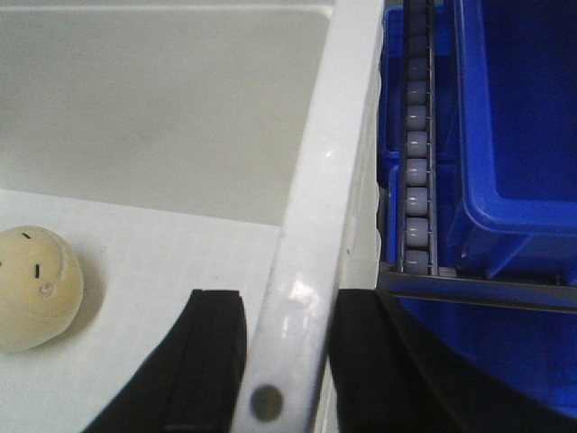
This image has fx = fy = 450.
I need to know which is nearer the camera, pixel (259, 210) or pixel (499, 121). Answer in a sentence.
Pretty sure it's pixel (259, 210).
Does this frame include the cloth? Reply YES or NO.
NO
